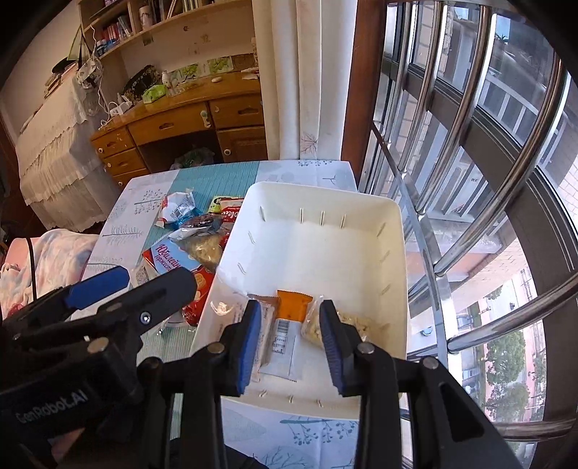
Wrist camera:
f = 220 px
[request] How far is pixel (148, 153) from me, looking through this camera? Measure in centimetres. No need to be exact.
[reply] roughly 100 centimetres
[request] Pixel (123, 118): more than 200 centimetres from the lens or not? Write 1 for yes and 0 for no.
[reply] 0
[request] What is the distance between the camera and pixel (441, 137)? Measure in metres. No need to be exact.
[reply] roughly 0.64 metres
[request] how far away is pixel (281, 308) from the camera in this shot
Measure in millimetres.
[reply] roughly 315 millimetres
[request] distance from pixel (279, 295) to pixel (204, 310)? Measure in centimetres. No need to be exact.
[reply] roughly 12 centimetres
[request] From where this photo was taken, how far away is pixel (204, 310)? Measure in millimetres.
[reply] roughly 243 millimetres
